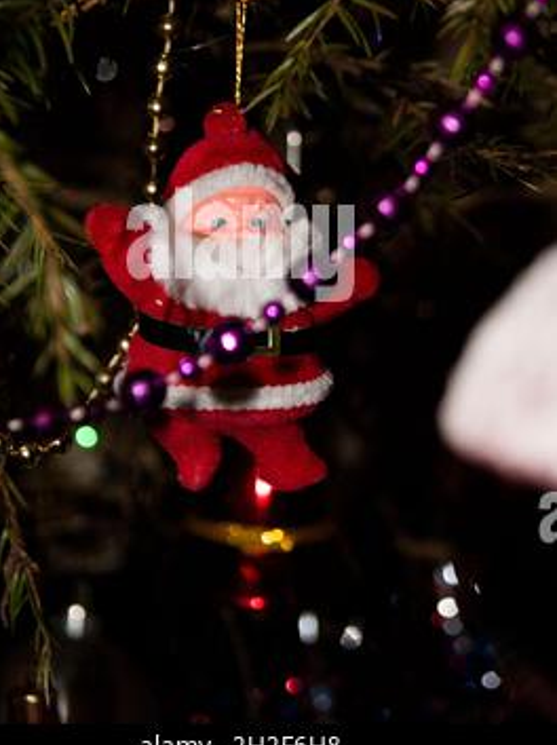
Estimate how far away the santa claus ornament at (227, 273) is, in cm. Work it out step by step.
Edge pixels: (93, 207), (322, 481)
True size: about 8.1 cm
Size in pixels = sqrt((322 - 93)^2 + (481 - 207)^2) = 357 px
Focal length: about 1830 px
Distance from the camera = focal length * true size / size in pixels = 1830 * 8.1 / 357 = 41.5 cm
